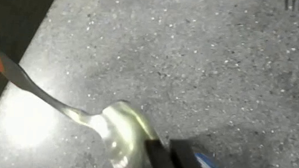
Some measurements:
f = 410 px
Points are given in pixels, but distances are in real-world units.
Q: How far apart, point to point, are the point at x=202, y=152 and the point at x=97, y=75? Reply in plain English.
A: My estimate is 14.0cm.
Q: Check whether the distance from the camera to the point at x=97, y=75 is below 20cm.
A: nope
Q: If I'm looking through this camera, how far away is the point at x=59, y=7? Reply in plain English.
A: It's roughly 43.0cm from the lens.
